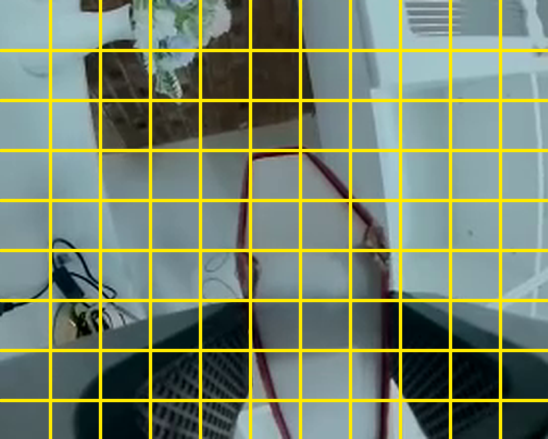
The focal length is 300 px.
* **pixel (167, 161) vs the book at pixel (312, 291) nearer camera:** The book at pixel (312, 291)
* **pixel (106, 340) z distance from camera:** 7.1cm
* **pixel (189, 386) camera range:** 7.4cm
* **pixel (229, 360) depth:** 9.2cm
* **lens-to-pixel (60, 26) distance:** 36.8cm
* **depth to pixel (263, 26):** 68.8cm
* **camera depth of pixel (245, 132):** 109.4cm
